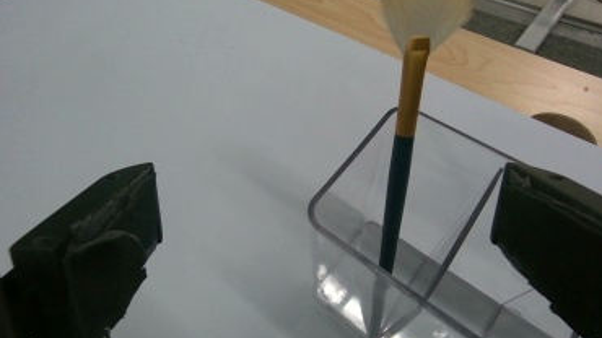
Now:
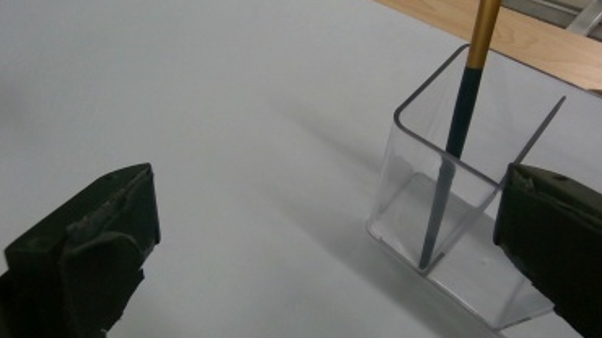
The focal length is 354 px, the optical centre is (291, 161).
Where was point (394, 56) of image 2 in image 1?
[344, 87]
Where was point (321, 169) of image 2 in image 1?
[265, 224]
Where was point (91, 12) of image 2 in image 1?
[19, 50]
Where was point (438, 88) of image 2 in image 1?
[366, 159]
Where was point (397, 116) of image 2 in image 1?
[312, 210]
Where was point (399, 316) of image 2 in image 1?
out of view
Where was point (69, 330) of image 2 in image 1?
on the gripper
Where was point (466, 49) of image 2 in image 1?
[394, 114]
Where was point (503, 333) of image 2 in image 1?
out of view
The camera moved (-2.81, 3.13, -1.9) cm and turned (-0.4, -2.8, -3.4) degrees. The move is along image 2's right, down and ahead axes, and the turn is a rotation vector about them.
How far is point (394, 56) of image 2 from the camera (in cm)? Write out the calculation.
Match in image 1: (344, 87)
Lens distortion: small
With the camera's turn undone = (344, 87) rotated by (0.4, 2.8, 3.4) degrees = (366, 88)
Parallax in y = 88 − 56 = 32 px
Pixels from centre = 88 − 161 = -73 px
Depth = (focal length × move down − pixels from centre × move ahead) / parallax = (354 × 3.13 − (-73) × (-1.9)) / 32 = (1108.02 − 138.7) / 32 = 969.32 / 32 = 30.3 cm
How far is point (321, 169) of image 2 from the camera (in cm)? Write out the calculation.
Match in image 1: (265, 224)
Lens distortion: small
With the camera's turn undone = (265, 224) rotated by (0.4, 2.8, 3.4) degrees = (279, 220)
Parallax in y = 220 − 169 = 51 px
Pixels from centre = 220 − 161 = 59 px
Depth = (focal length × move down − pixels from centre × move ahead) / parallax = (354 × 3.13 − 59 × (-1.9)) / 51 = (1108.02 − (-112.1)) / 51 = 1220.12 / 51 = 23.9 cm
